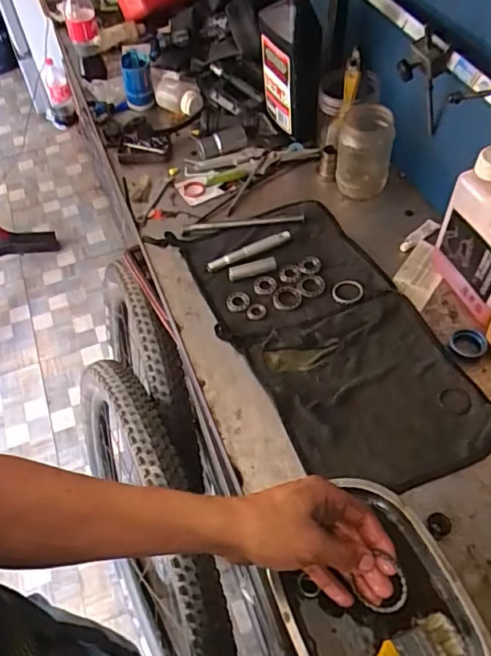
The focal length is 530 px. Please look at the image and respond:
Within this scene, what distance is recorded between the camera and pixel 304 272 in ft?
2.342

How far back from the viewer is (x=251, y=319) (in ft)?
2.233

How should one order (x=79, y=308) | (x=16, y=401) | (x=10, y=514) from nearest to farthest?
(x=10, y=514), (x=16, y=401), (x=79, y=308)

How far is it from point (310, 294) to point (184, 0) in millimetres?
731

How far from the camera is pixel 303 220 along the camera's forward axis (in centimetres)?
76.6

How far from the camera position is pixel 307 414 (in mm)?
598

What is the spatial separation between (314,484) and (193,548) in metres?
0.111

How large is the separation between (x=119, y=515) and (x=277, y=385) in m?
0.258

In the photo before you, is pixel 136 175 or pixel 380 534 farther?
pixel 136 175

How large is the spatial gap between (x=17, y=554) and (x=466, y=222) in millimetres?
557

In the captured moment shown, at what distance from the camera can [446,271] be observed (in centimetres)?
69.6

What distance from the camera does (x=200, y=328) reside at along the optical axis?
0.679 m

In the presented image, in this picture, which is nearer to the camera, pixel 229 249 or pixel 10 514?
pixel 10 514

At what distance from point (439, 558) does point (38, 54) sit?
2.066m

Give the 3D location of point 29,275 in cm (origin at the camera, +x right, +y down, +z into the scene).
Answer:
(-75.0, -18.1, 178.2)

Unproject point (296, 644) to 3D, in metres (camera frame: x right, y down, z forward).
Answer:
(0.042, 0.267, 0.457)

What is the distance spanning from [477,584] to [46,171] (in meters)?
2.101

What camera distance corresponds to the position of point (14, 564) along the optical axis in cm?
40.9

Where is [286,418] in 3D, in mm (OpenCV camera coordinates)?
(45, 100, 598)

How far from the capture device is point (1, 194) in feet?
6.655

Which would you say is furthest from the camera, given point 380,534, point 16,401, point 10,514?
point 16,401

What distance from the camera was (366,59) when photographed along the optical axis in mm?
768

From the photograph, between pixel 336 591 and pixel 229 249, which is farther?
pixel 229 249
